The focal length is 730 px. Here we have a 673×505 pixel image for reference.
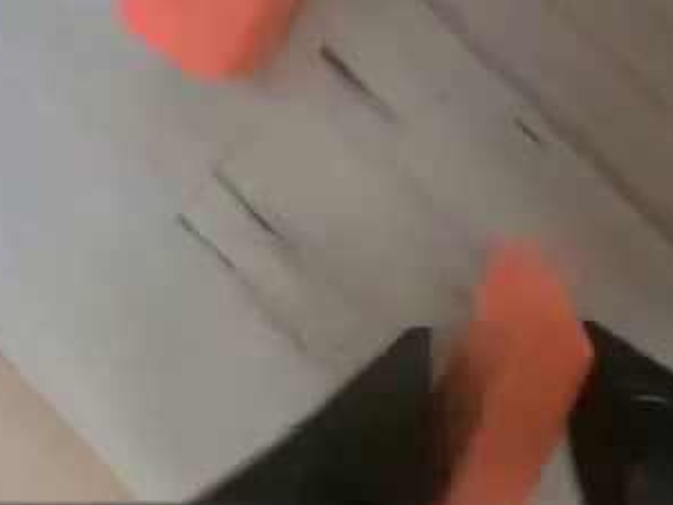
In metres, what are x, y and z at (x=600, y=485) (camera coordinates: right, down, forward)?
(0.032, 0.028, 0.085)

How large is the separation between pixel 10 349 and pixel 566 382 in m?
0.087

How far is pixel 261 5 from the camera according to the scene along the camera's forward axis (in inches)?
3.76

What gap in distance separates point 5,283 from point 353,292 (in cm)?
5.7

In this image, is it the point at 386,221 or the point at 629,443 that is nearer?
the point at 629,443

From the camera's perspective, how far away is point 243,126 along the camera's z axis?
0.339 feet

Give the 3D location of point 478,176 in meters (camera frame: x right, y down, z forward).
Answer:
(0.019, -0.010, 0.093)

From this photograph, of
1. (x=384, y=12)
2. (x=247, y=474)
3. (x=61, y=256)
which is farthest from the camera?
(x=61, y=256)

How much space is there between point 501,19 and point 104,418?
0.275ft

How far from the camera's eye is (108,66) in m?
0.109

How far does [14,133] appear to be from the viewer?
116 mm

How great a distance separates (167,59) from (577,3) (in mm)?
57

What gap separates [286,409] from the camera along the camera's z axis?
4.25 inches

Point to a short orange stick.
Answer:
(501, 400)

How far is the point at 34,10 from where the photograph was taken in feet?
0.366

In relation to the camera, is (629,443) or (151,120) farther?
(151,120)

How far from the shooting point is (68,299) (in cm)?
11.8

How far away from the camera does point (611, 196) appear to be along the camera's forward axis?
0.288ft
